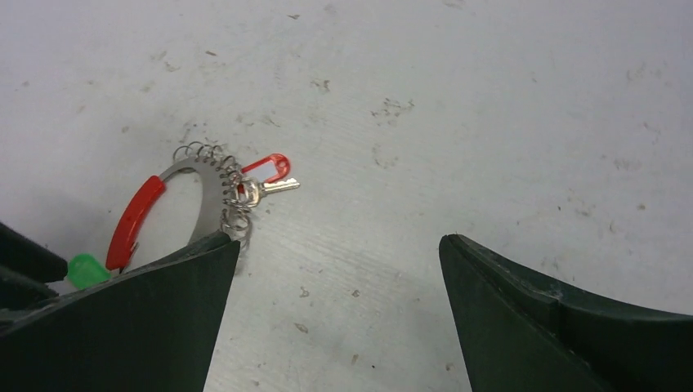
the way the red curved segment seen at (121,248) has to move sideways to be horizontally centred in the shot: right.
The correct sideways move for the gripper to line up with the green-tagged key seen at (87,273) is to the left.
